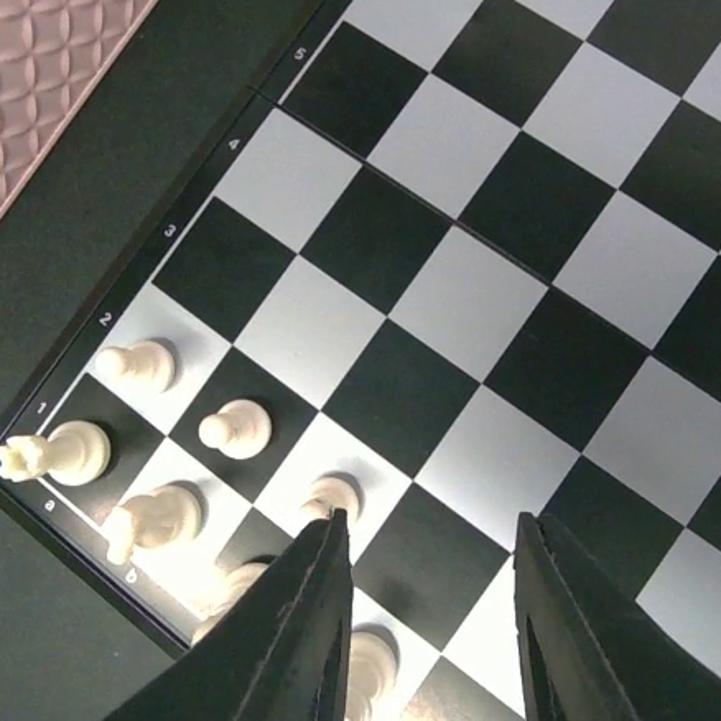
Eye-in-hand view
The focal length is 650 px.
Verify: TCP axis passes within 33 mm of the king near (371,670). (Y/N)
Answer: N
What's the range from the camera to the king near (371,670) in mm? Tell me briefly.
Answer: Somewhere near 157 mm.
